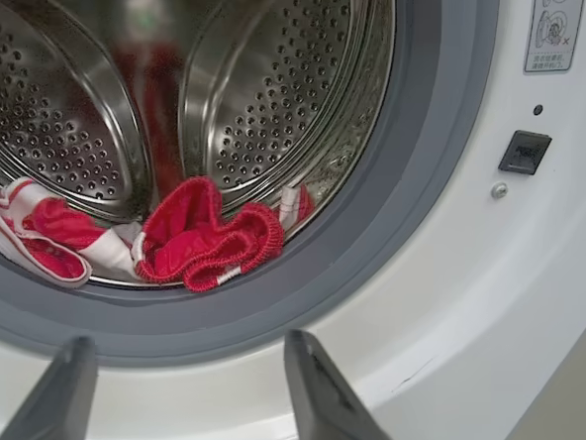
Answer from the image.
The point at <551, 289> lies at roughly 0.31 meters from the camera.
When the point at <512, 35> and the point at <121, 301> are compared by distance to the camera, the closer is the point at <512, 35>.
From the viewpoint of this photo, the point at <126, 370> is 0.28 meters away.
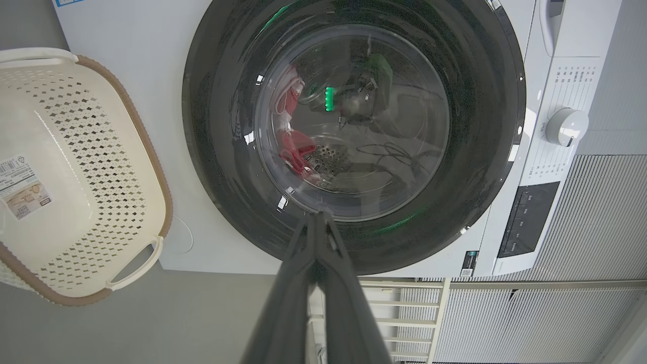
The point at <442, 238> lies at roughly 0.38 meters from the camera.
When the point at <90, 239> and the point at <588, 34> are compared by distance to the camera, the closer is the point at <588, 34>.
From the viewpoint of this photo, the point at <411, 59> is 0.33 meters away.
